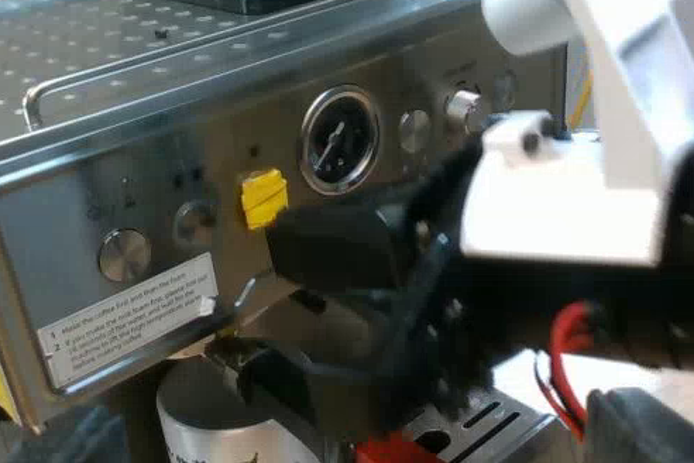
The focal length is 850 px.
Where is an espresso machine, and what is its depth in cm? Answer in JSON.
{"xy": [95, 137], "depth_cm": 27.9}
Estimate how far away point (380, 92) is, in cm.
35.8
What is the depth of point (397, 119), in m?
0.370
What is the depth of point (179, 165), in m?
0.304
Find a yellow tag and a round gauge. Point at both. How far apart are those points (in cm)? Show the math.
Yellow tag: at (264, 189), depth: about 33.2 cm
Round gauge: at (340, 130), depth: about 35.0 cm
Difference in the image plane: about 4.0 cm
Depth difference = 35.0 - 33.2 = 1.8 cm
Total distance = sqrt(difference in the image plane^2 + depth difference^2) = sqrt(4.0^2 + 1.8^2) = 4.4 cm
